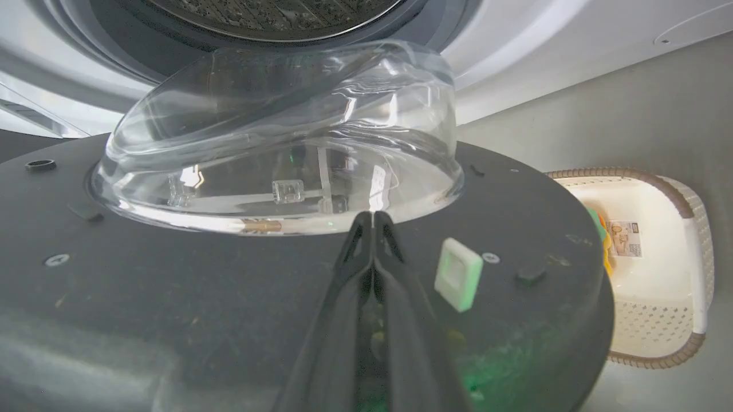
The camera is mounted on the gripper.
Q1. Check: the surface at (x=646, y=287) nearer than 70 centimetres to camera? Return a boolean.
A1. True

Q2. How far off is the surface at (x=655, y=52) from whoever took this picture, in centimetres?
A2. 31.4 centimetres.

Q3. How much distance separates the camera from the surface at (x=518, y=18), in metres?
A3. 0.244 metres.

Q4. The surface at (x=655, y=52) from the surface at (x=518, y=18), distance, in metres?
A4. 0.223 metres.

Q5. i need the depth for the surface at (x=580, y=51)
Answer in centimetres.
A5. 28.9 centimetres.

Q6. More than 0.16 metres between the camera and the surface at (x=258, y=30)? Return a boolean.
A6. True

